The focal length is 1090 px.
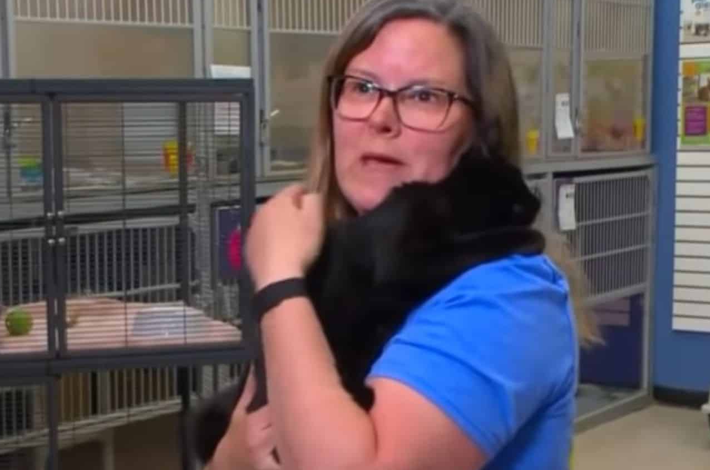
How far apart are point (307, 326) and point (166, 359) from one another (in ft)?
3.97

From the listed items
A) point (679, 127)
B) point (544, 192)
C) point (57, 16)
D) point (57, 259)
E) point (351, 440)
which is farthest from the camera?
point (679, 127)

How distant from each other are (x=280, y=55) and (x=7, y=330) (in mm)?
1207

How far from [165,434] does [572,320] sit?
1720 mm

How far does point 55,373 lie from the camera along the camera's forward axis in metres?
2.06

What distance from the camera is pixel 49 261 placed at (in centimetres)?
206

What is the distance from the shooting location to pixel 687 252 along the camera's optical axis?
464 centimetres

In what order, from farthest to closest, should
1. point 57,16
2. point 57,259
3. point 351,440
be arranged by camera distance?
point 57,16 → point 57,259 → point 351,440

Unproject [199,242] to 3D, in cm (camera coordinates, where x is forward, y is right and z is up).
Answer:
(234, -33, -2)

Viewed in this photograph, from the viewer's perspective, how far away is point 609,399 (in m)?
4.63

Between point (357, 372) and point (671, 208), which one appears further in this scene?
point (671, 208)

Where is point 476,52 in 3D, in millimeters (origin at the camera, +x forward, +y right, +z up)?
(1073, 120, 181)

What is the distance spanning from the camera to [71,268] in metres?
2.17

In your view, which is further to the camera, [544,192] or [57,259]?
[544,192]

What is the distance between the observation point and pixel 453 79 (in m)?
1.06

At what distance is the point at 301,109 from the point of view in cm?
307

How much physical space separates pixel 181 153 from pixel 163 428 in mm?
681

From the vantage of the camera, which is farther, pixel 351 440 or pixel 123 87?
pixel 123 87

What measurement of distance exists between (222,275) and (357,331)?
1327 millimetres

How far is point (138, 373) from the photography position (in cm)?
253

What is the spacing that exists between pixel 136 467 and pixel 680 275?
289cm

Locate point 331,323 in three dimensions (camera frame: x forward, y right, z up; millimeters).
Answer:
(1052, -22, -86)

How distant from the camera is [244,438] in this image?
44.8 inches
